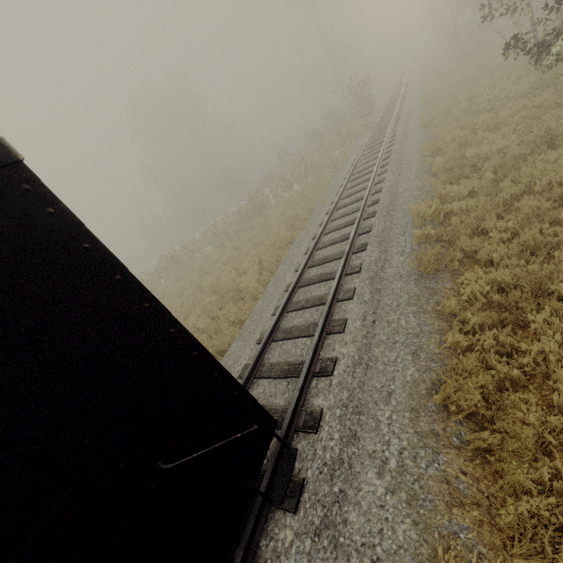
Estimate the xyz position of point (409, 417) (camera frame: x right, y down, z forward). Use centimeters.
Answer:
(181, 192, 397)

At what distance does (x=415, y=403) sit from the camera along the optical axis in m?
4.09

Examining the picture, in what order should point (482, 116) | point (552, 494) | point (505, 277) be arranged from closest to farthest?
1. point (552, 494)
2. point (505, 277)
3. point (482, 116)

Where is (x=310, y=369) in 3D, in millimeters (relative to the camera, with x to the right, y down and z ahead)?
(564, 1692, 5387)

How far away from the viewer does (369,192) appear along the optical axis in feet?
36.1

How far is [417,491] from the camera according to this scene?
3.30 metres

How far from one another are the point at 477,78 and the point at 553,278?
18.5 metres

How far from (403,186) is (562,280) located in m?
6.93

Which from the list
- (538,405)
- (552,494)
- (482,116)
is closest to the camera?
(552,494)

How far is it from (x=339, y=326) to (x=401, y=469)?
9.20 feet

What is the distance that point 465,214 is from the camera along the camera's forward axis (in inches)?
289

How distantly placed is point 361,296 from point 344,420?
2.91 m

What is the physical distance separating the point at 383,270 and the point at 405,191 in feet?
15.2

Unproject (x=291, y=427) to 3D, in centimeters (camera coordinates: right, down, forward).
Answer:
(17, 239, 462)

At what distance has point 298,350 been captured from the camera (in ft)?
20.3

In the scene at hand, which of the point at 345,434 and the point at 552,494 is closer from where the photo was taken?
the point at 552,494

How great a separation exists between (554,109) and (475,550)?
12534mm

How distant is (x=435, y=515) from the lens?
3105mm

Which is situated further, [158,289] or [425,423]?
[158,289]

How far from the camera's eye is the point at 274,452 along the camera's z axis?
4.25 meters

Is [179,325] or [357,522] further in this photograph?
[357,522]

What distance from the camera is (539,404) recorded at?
3.45m
